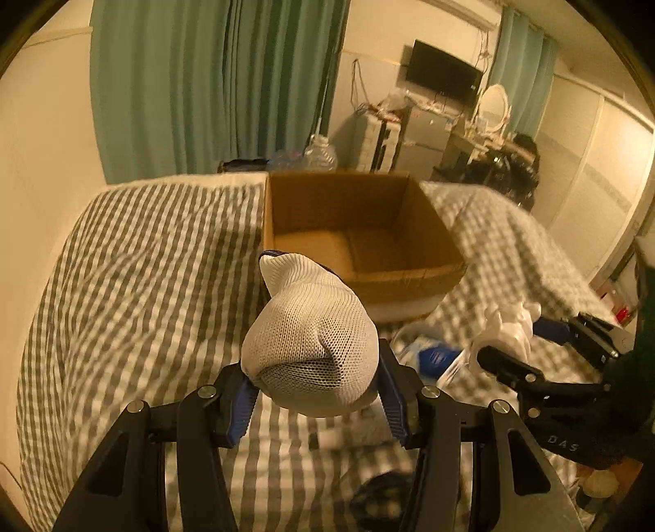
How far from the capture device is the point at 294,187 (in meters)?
0.337

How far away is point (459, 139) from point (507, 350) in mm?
2203

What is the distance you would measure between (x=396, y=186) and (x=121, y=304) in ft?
1.388

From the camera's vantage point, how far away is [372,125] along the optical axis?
4.905 feet

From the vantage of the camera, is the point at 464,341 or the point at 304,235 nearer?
the point at 464,341

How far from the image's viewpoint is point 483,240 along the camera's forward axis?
364mm

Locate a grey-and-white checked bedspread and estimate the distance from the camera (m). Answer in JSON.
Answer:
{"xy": [143, 266], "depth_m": 0.300}

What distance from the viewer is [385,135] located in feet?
5.070

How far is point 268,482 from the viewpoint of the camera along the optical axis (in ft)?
0.475

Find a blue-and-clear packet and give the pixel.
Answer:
(433, 356)

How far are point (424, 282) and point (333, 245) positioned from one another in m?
0.183

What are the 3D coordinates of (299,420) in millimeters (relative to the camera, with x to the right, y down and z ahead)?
(-19, 137, 217)

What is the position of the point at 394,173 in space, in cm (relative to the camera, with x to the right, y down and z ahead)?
(11.3, -15.7, 34.3)

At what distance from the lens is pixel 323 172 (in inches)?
12.95

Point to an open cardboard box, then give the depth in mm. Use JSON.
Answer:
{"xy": [409, 278], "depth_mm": 228}

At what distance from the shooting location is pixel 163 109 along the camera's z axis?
2.733 ft

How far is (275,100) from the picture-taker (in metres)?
1.731

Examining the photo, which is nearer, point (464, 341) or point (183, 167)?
point (464, 341)

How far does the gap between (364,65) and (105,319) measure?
224.1 centimetres

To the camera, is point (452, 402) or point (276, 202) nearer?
point (452, 402)
